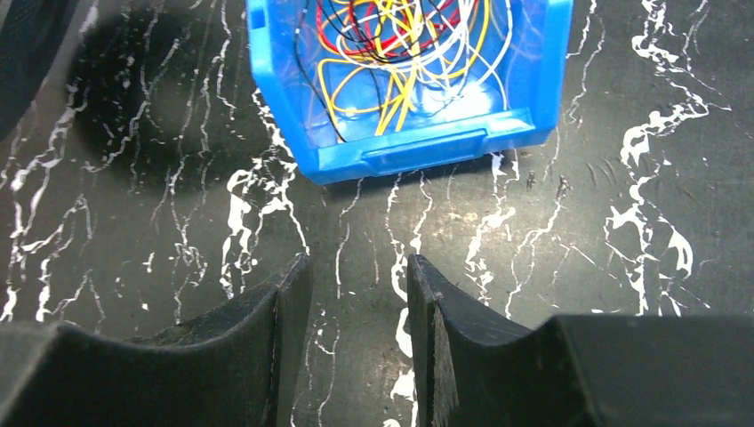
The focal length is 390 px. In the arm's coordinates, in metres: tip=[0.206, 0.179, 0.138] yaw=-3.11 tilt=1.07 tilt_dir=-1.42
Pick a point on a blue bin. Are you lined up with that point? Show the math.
Blue bin: at (475, 128)
Going straight down, the gripper lands at: (401, 275)
Gap right in the image ≈ 0.052 m
Gap up in the image ≈ 0.080 m
Image right, in the arm's axes = (cos(yaw), sin(yaw)) = (cos(-3.11), sin(-3.11)) = (-1.000, -0.032)
Image up, in the arm's axes = (-sin(yaw), cos(yaw)) = (0.032, -1.000)
Move = gap right · image right + gap up · image up = 0.052 · (-1.000, -0.032) + 0.080 · (0.032, -1.000) = (-0.049, -0.082) m
Goal = tip + move = (0.206, 0.179) + (-0.049, -0.082) = (0.157, 0.097) m
Distance to move = √((-0.049)² + (-0.082)²) = 0.096 m
Lined up (within 0.02 m)? 0.096 ≥ 0.02, so no
